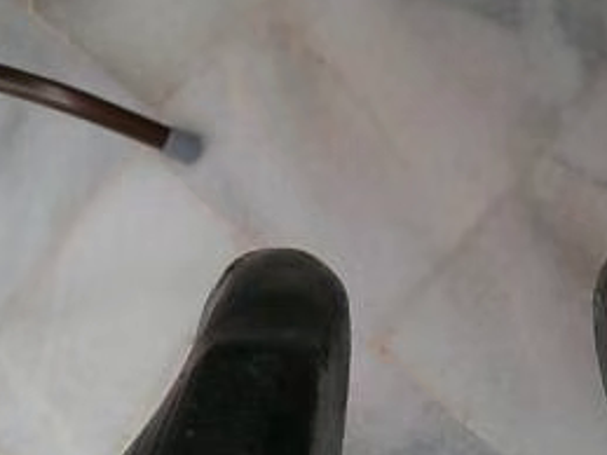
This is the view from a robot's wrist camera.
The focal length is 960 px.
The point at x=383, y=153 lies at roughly 775 mm from the camera.
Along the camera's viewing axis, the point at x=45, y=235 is 837 mm out.
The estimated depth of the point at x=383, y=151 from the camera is 776 mm.
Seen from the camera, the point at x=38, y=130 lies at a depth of 870 mm.
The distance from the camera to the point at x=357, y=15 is 821 mm.
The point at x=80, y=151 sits 851 mm from the camera.
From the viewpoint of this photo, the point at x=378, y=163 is 774 mm away.
